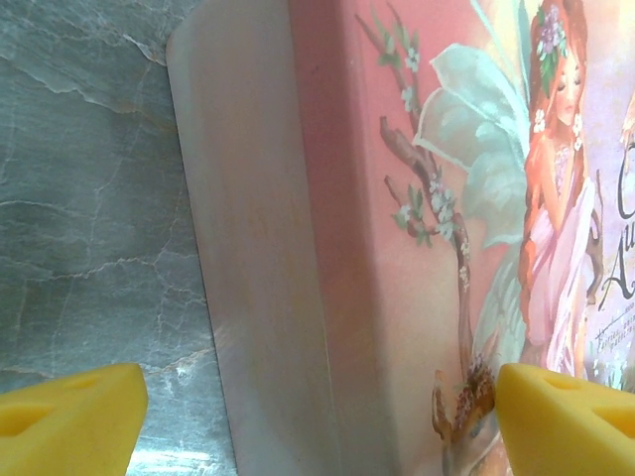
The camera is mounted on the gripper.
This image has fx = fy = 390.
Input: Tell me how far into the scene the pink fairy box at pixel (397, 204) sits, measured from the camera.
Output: Maybe 6.4cm.
